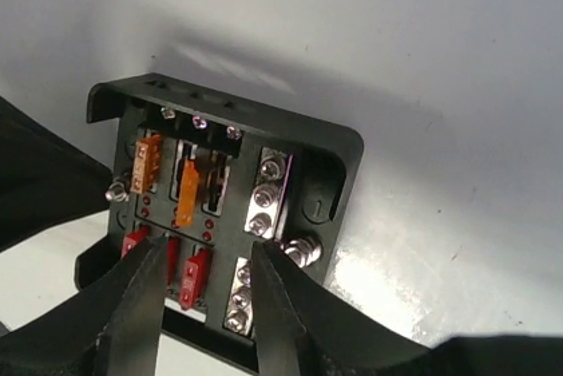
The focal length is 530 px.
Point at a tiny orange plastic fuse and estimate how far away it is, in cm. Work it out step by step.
Location: (191, 175)
Edges: (182, 227), (193, 161)
Size in pixels = sqrt((193 - 182)^2 + (227 - 161)^2) = 67 px
Actual size ≈ 2.3 cm
Distance from the camera = focal length * actual size / size in pixels = 530 * 2.3 / 67 = 18.2 cm
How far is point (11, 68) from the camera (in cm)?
22.6
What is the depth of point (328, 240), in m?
0.165
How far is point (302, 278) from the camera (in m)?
0.107
